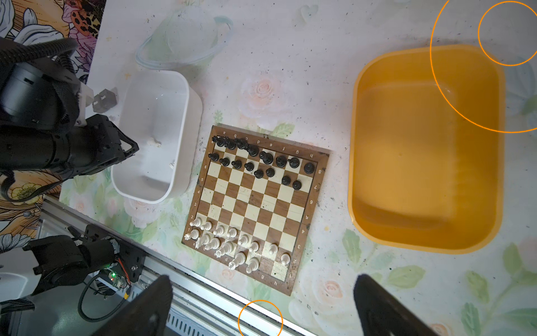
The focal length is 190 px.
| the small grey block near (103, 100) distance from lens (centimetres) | 48.1 |
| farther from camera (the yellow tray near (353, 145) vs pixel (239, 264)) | pixel (239, 264) |
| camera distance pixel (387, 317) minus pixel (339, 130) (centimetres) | -26.5 |
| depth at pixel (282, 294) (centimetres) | 34.4 |
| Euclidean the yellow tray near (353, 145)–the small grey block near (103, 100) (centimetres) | 59.6 |
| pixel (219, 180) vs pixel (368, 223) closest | pixel (368, 223) |
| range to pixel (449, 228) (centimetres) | 26.8 |
